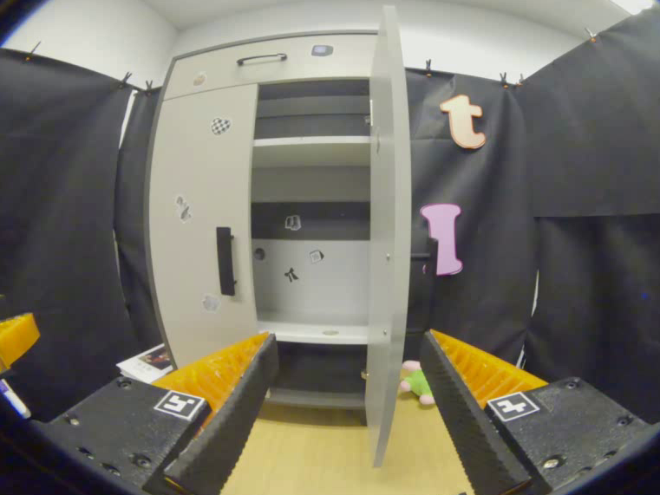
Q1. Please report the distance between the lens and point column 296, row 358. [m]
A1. 0.795 meters

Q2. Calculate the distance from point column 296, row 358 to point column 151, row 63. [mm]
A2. 1774 millimeters

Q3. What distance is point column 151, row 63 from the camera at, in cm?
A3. 96.3 centimeters

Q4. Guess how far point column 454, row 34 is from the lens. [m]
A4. 0.958 meters

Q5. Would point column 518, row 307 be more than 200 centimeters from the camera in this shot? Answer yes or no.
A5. no

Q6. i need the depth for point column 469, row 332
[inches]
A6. 43.0 inches

